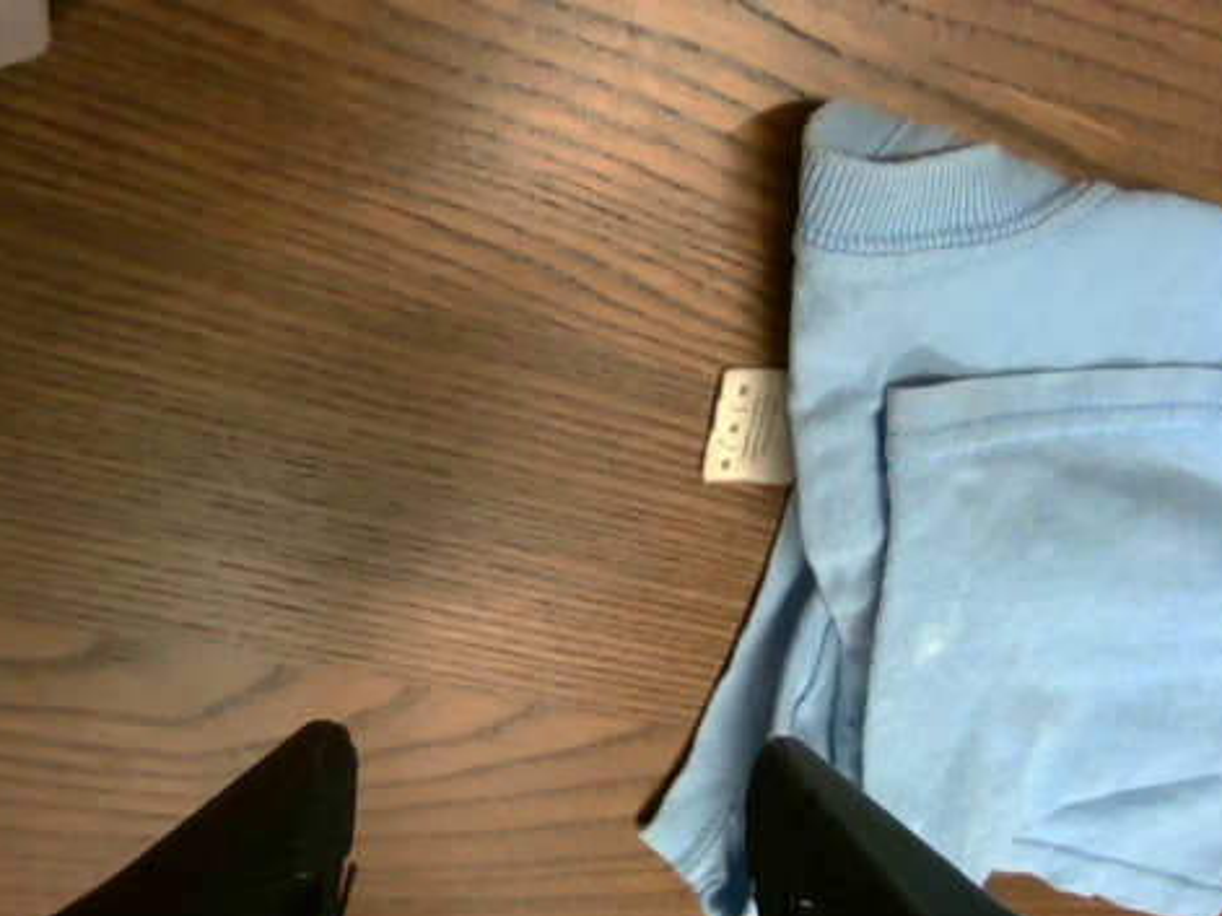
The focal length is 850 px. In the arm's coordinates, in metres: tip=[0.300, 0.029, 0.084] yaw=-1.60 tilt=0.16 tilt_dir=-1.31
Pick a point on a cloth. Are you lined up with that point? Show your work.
Cloth: at (1065, 634)
Where the gripper would land: (489, 453)
Error right in the image ≈ 0.133 m
Error up in the image ≈ -0.045 m
Image right, in the arm's axes = (cos(yaw), sin(yaw)) = (cos(-1.60), sin(-1.60)) = (-0.029, -1.000)
Image up, in the arm's axes = (-sin(yaw), cos(yaw)) = (1.000, -0.029)
Move = error right × image right + error up × image up = 0.133 × (-0.029, -1.000) + (-0.045) × (1.000, -0.029) = (-0.049, -0.132) m
New position = tip + move = (0.300, 0.029) + (-0.049, -0.132) = (0.251, -0.103) m
Distance to move = √((-0.049)² + (-0.132)²) = 0.141 m
Lined up (within 0.02 m)? 0.141 ≥ 0.02, so no
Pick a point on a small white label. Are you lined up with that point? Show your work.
Small white label: at (748, 445)
Where the gripper would land: (489, 453)
Error right in the image ≈ 0.058 m
Error up in the image ≈ -0.001 m
Image right, in the arm's axes = (cos(yaw), sin(yaw)) = (cos(-1.60), sin(-1.60)) = (-0.029, -1.000)
Image up, in the arm's axes = (-sin(yaw), cos(yaw)) = (1.000, -0.029)
Move = error right × image right + error up × image up = 0.058 × (-0.029, -1.000) + (-0.001) × (1.000, -0.029) = (-0.003, -0.058) m
New position = tip + move = (0.300, 0.029) + (-0.003, -0.058) = (0.297, -0.029) m
Distance to move = √((-0.003)² + (-0.058)²) = 0.058 m
Lined up (within 0.02 m)? 0.058 ≥ 0.02, so no
